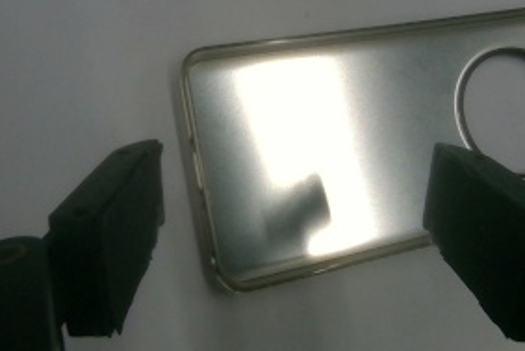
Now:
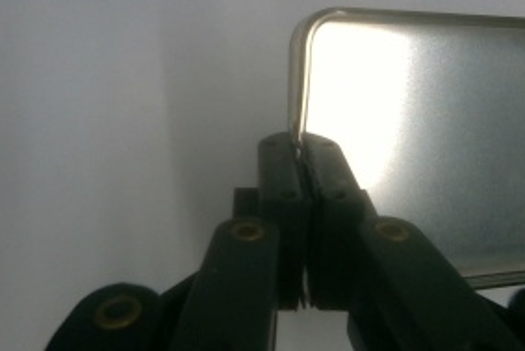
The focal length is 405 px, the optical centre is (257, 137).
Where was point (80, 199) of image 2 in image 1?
[70, 157]
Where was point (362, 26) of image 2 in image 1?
moved
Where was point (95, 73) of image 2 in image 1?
[71, 17]
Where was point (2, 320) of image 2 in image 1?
hidden
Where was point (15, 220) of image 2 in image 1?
[4, 184]
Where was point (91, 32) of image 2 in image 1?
out of view
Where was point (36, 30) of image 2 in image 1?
out of view
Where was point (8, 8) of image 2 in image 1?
out of view
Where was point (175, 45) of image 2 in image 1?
out of view
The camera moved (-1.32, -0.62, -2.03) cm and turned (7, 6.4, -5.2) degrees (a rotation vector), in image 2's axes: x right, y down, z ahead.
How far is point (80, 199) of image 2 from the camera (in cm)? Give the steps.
Match in image 1: (70, 157)
Lens distortion: small
Without the rotation = (70, 157) rotated by (-7, -6.4, 5.2) degrees = (6, 189)
Shift in x = 6 - 80 = -74 px
Pixels from centre = 6 - 257 = -251 px
Depth = (focal length · move right - pixels from centre · move ahead) / shift = (405 · (-1.32) - (-251) · (-2.03)) / (-74) = (-534.6 - 509.53) / (-74) = -1044.13 / (-74) = 14.1 cm
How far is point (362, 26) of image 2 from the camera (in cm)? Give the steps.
Match in image 1: it moved, so can't triangulate
Depth ≈ 10.9 cm
